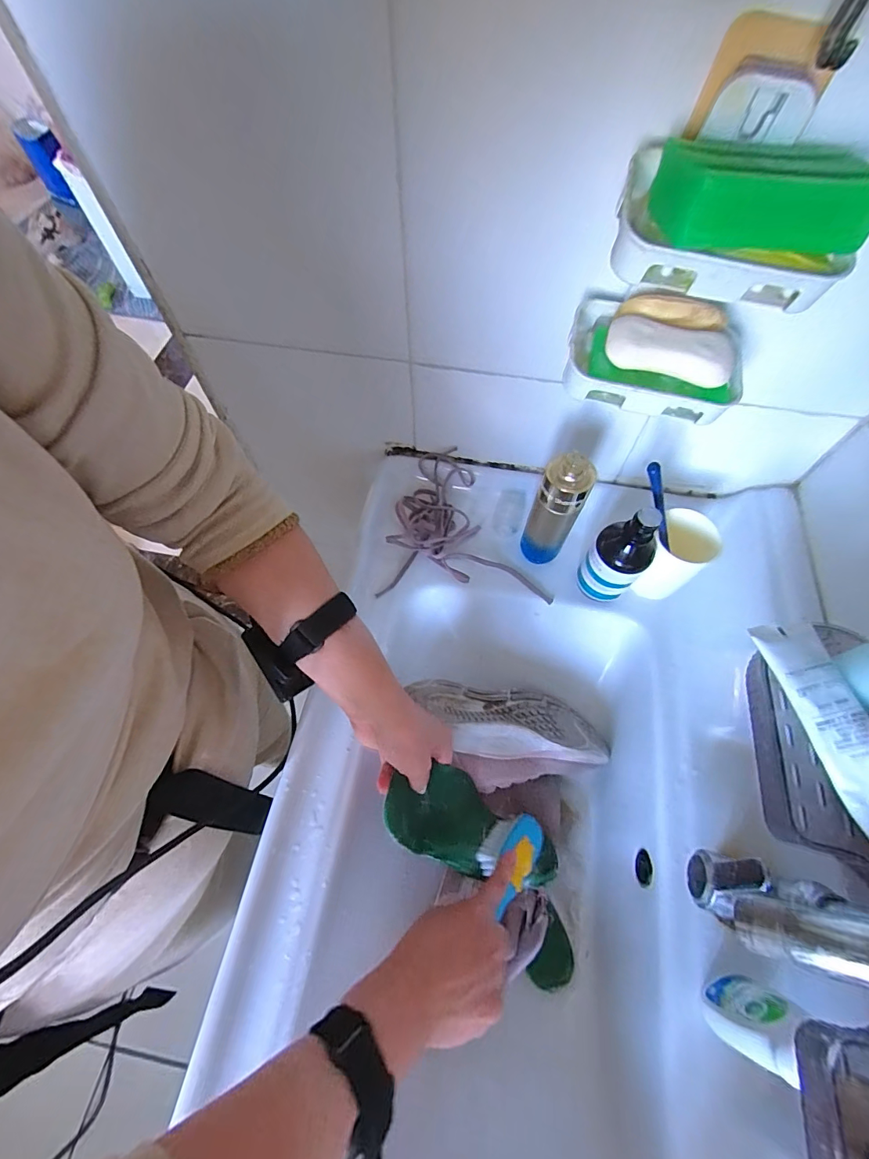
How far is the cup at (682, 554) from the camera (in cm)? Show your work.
Edges: (696, 511), (655, 600)
Actual size ≈ 10.7 cm
Size in pixels = √((696 − 655)² + (600 − 511)²) = 98 px
Focal length ≈ 440 px
Distance from the camera = focal length × actual size ÷ size in pixels = 440 × 10.7 ÷ 98 = 48.0 cm
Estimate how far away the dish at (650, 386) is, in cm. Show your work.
Edges: (567, 343), (742, 376)
Actual size ≈ 13.4 cm
Size in pixels = √((742 − 567)² + (376 − 343)²) = 178 px
Distance from the camera = focal length × actual size ÷ size in pixels = 440 × 13.4 ÷ 178 = 33.1 cm
